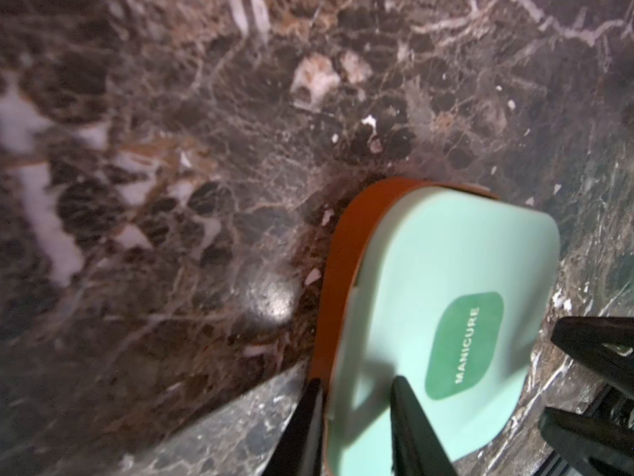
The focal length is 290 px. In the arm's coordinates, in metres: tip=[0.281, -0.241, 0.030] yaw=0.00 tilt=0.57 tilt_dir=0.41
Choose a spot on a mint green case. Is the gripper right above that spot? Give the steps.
Mint green case: pixel (456, 278)
Spot straight below the gripper: (355, 392)
Offset right in the image ≈ 0.035 m
Offset up in the image ≈ 0.033 m
Image right, in the arm's axes = (cos(yaw), sin(yaw)) = (cos(0.00), sin(0.00)) = (1.000, 0.000)
Image up, in the arm's axes = (-sin(yaw), cos(yaw)) = (0.000, 1.000)
Move = offset right × image right + offset up × image up = 0.035 × (1.000, 0.000) + 0.033 × (0.000, 1.000) = (0.035, 0.033) m
Goal = tip + move = (0.281, -0.241) + (0.035, 0.033) = (0.316, -0.208) m
Length of the move = √(0.035² + 0.033²) = 0.048 m
Lined up (within 0.02 m)? 0.048 ≥ 0.02, so no
